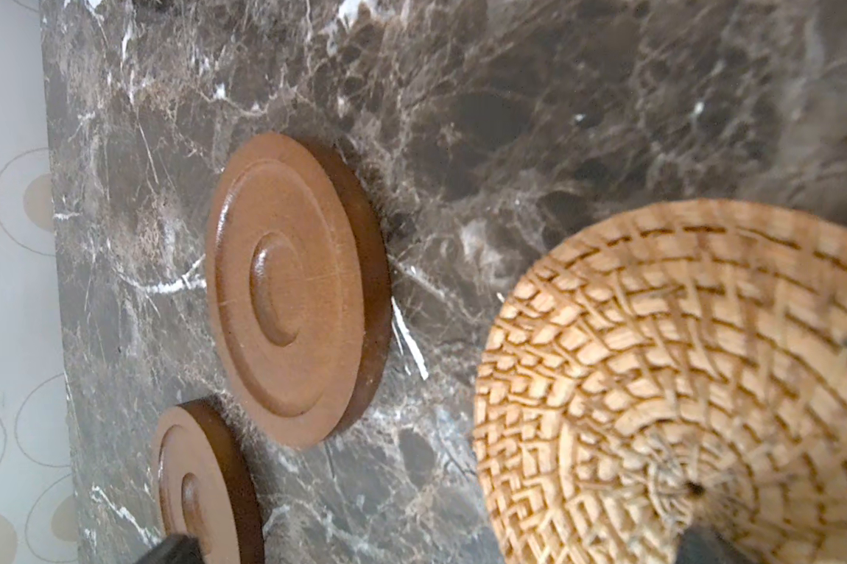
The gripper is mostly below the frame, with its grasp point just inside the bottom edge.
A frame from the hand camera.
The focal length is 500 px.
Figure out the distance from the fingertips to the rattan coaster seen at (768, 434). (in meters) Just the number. 0.064
